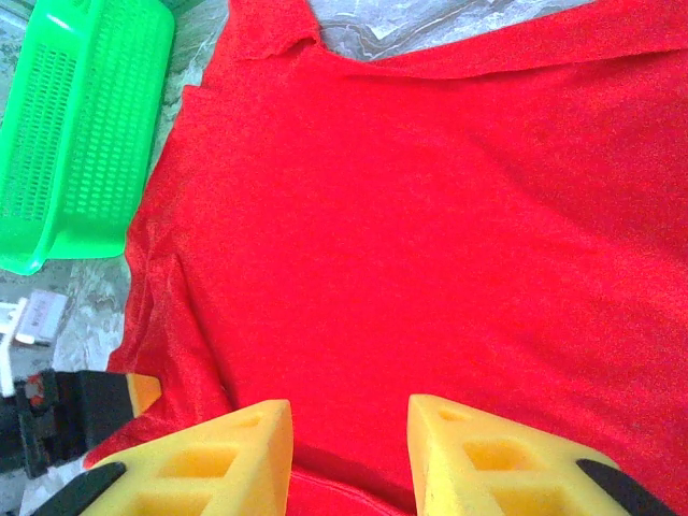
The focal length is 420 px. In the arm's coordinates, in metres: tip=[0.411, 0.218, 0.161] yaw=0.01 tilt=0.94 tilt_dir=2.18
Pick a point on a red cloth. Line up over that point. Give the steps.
Red cloth: at (453, 220)
Going straight down, the gripper lands at: (530, 395)
Error right in the picture: about -0.028 m
Error up in the picture: about 0.094 m
Picture right, in the arm's axes = (cos(yaw), sin(yaw)) = (cos(0.01), sin(0.01)) = (1.000, 0.010)
Picture up, in the arm's axes = (-sin(yaw), cos(yaw)) = (-0.010, 1.000)
Move = error right * picture right + error up * picture up = -0.028 * (1.000, 0.010) + 0.094 * (-0.010, 1.000) = (-0.029, 0.094) m
New position = tip + move = (0.411, 0.218) + (-0.029, 0.094) = (0.382, 0.312) m
Distance to move = sqrt((-0.029)^2 + 0.094^2) = 0.098 m
Already lined up (within 0.02 m)? 0.098 >= 0.02, so no
